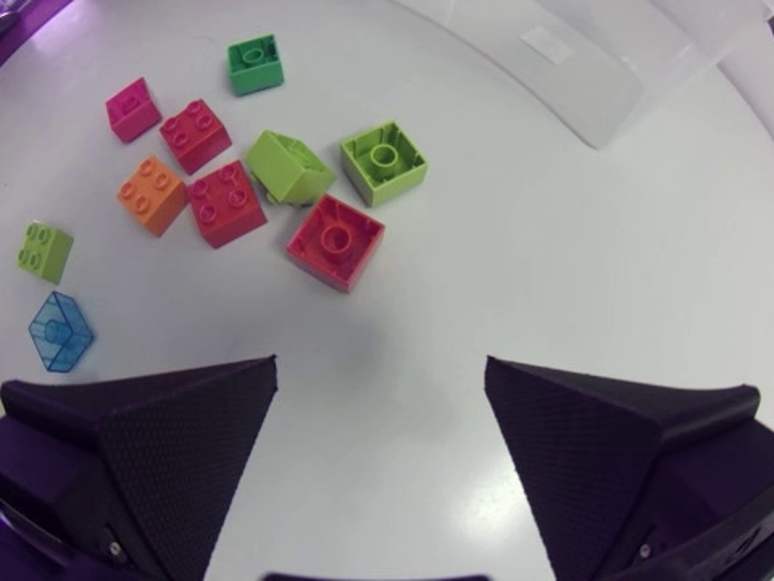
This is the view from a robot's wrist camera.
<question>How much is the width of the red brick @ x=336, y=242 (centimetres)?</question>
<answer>3.3 cm, roughly.</answer>
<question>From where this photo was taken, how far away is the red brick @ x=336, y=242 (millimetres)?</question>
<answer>I'd say 167 mm.</answer>
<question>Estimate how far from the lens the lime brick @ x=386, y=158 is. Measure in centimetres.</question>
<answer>I'd say 17.9 cm.</answer>
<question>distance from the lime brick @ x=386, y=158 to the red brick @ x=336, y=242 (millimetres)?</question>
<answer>They're about 51 mm apart.</answer>
